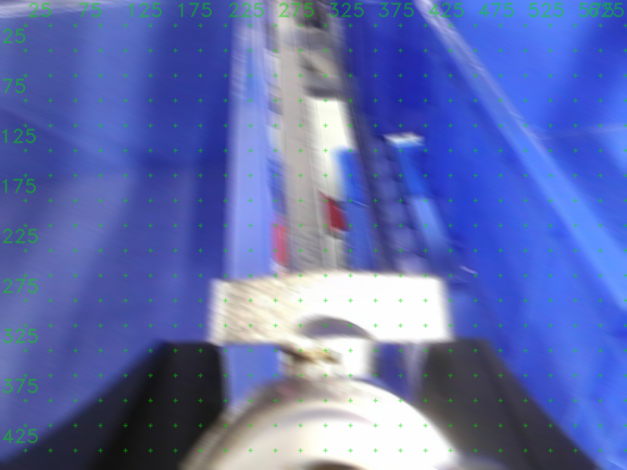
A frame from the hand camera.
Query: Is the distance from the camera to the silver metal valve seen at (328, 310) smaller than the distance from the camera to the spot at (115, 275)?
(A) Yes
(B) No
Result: (A)
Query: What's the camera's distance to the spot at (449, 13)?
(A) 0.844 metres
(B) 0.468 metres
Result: (B)
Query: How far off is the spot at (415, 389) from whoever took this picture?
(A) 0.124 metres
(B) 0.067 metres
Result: (A)
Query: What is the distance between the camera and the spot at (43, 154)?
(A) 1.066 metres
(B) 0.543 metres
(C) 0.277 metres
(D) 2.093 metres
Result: (B)
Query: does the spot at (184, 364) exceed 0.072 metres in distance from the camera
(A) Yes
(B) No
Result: (A)
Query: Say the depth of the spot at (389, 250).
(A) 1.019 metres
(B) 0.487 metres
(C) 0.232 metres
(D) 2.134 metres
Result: (B)
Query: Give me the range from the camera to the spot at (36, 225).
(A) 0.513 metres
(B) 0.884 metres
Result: (A)
